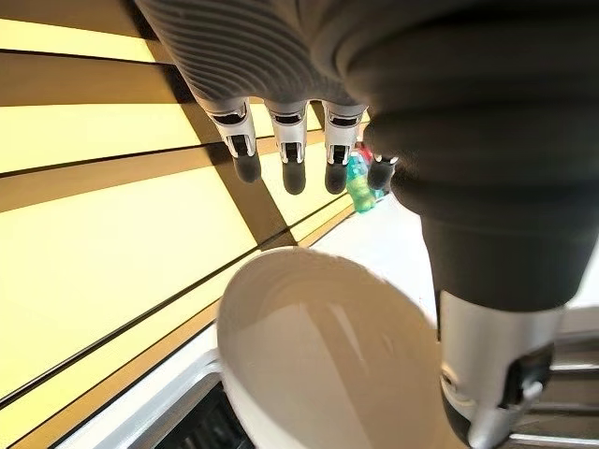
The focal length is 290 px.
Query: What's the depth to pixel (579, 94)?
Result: That's 4.3 centimetres.
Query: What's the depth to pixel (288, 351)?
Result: That's 16.9 centimetres.
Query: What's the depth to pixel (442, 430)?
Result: That's 14.2 centimetres.
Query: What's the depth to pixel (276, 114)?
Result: That's 14.1 centimetres.
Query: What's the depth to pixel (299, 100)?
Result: That's 10.3 centimetres.
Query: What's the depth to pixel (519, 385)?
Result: That's 7.0 centimetres.
